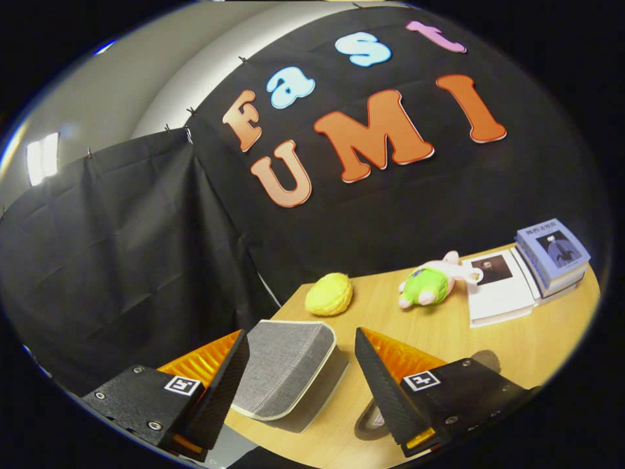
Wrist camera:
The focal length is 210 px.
Which one's nearer, the pale edging at (x=317, y=380) or the point at (x=252, y=93)?
The pale edging at (x=317, y=380), it seems.

For this image, determine the depth of the point at (x=353, y=209). Round it.
That's 81 centimetres.

Give me the direct distance from the wooden table at (x=464, y=339) to the pale edging at (x=317, y=380). Round it.
My estimate is 33 centimetres.

